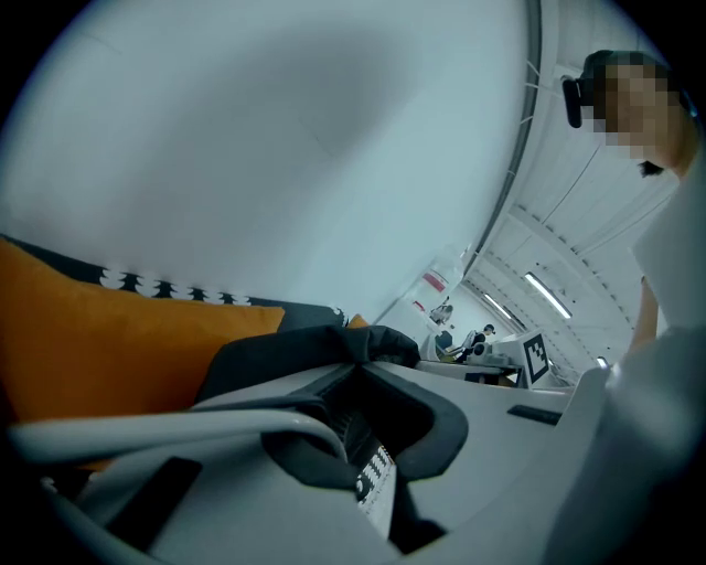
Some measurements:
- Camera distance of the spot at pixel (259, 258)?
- The spot at pixel (259, 258) sits about 33.1 cm away.
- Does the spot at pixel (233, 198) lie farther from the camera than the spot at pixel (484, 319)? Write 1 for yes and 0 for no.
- 0
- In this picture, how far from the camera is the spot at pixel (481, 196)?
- The spot at pixel (481, 196) sits about 112.7 cm away.
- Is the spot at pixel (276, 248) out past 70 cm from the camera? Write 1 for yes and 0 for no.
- 0
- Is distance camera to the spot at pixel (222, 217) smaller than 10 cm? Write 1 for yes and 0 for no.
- 0
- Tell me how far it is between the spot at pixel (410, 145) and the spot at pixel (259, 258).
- roughly 49.4 cm
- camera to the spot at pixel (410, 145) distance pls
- The depth is 37.5 cm.
